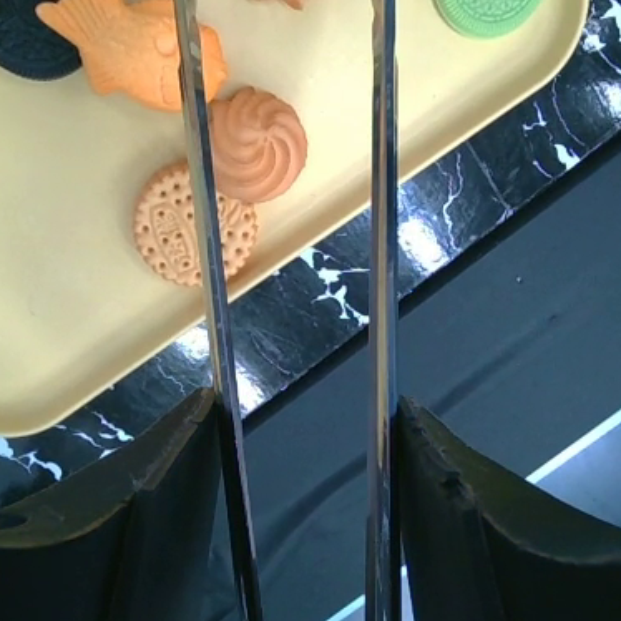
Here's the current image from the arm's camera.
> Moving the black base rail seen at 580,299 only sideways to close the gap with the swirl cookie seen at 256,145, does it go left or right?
left
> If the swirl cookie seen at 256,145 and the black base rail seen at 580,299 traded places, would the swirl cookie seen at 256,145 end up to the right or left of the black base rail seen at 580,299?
right
